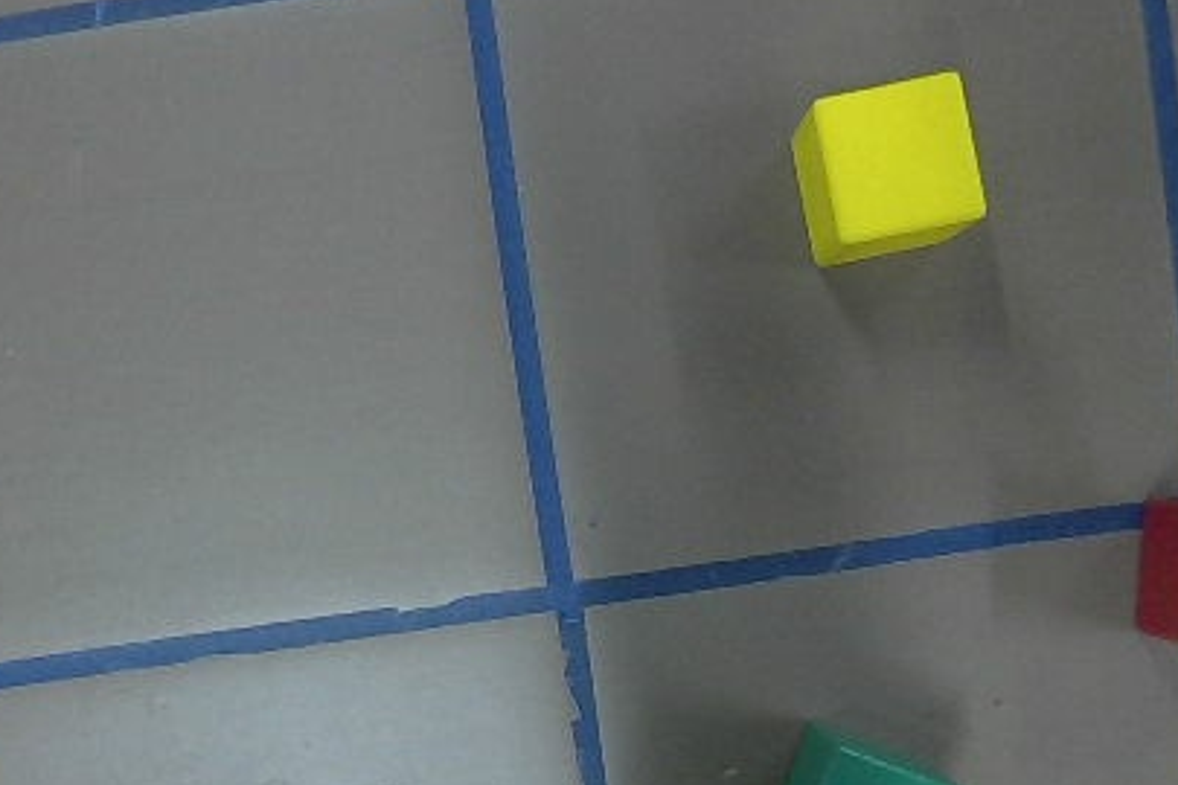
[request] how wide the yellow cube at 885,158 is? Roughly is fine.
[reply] 0.06 m
